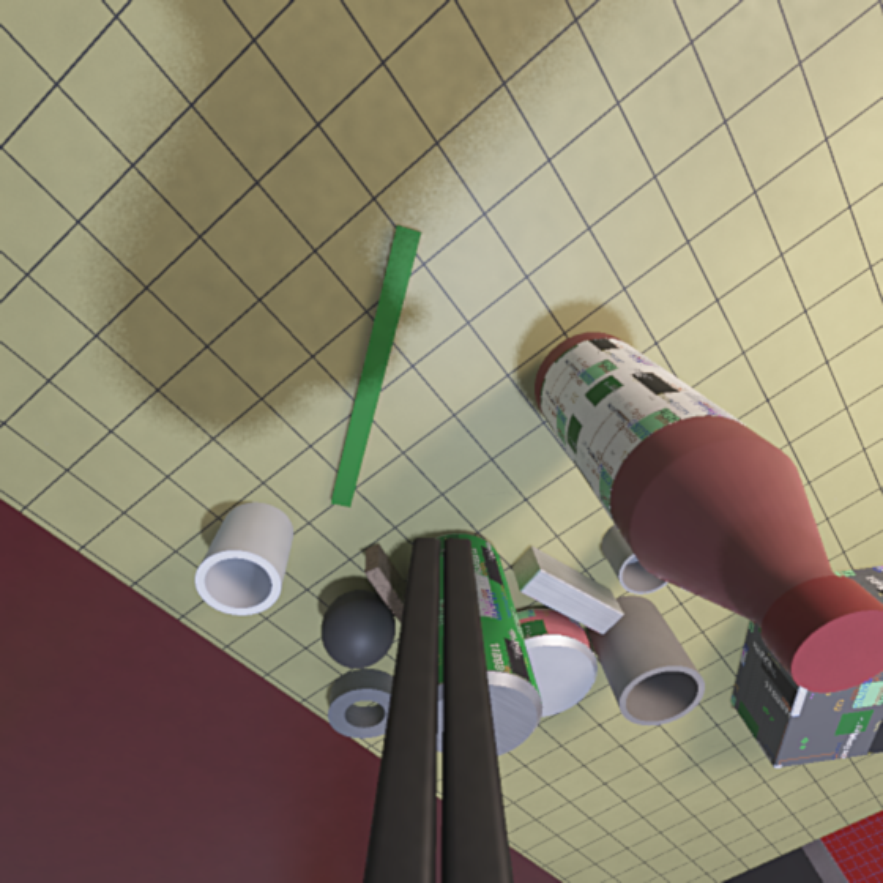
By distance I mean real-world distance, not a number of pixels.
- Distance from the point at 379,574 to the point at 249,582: 8 cm
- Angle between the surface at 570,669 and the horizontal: 0°
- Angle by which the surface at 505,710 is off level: 0°
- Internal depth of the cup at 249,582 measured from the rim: 4 cm
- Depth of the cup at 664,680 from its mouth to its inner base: 6 cm
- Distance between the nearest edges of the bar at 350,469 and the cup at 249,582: 3 cm
